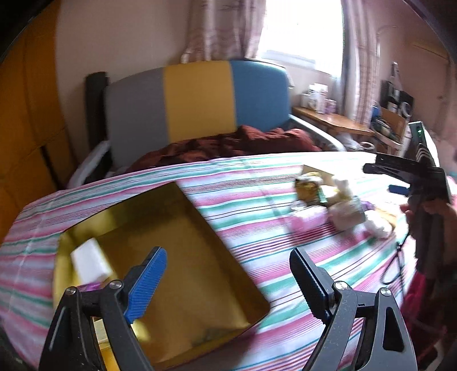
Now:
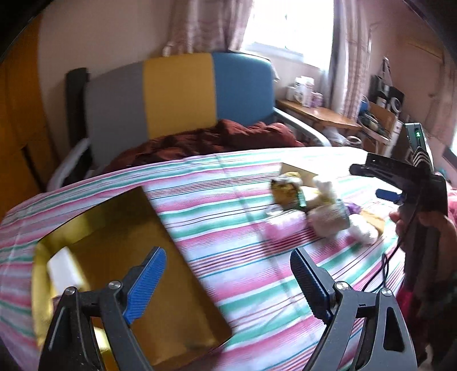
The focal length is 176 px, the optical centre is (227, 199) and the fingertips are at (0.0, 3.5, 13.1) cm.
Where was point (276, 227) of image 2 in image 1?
[302, 220]
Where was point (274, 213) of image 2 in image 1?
[299, 208]
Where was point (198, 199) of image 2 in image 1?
[227, 195]
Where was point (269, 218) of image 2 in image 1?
[294, 212]
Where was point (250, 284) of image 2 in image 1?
[280, 270]
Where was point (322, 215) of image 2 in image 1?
[341, 211]
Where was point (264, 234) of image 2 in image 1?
[290, 227]
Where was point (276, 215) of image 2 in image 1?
[301, 210]
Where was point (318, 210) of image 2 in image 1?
[337, 206]
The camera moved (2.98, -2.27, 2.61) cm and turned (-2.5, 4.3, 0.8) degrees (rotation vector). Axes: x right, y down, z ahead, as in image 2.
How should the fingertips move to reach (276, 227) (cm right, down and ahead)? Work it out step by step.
Match in image 1: (302, 220)
Lens distortion: small
Corrected for the turn = (302, 220) rotated by (2.5, -4.3, -0.8) degrees = (287, 211)
Disparity in y = 211 - 227 = -16 px
Pixels from centre = 211 - 199 = 12 px
Depth = (focal length · move down - pixels from centre · move ahead) / disparity = (176 · (-2.27) - 12 · 2.61) / (-16) = (-399.52 - 31.32) / (-16) = -430.84 / (-16) = 26.9 cm
Right of the camera ≈ 7.8 cm
Down from the camera ≈ 4.4 cm
Offset = (right, down, depth) - fingertips = (7.8, 4.4, 26.9) - (0.0, 3.5, 13.1) = (7.8, 0.9, 13.8) cm
Between the fingers? no
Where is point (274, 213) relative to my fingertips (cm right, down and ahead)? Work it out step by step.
Match in image 1: (299, 208)
Lens distortion: small
Corrected for the turn = (299, 208) rotated by (2.5, -4.3, -0.8) degrees = (284, 199)
Disparity in y = 199 - 213 = -14 px
Pixels from centre = 199 - 199 = 0 px
Depth = (focal length · move down - pixels from centre · move ahead) / disparity = (176 · (-2.27) - 0 · 2.61) / (-14) = (-399.52 - 0) / (-14) = -399.52 / (-14) = 28.5 cm
Right of the camera ≈ 7.9 cm
Down from the camera ≈ 2.3 cm
Offset = (right, down, depth) - fingertips = (7.9, 2.3, 28.5) - (0.0, 3.5, 13.1) = (7.9, -1.2, 15.4) cm
Between the fingers? no
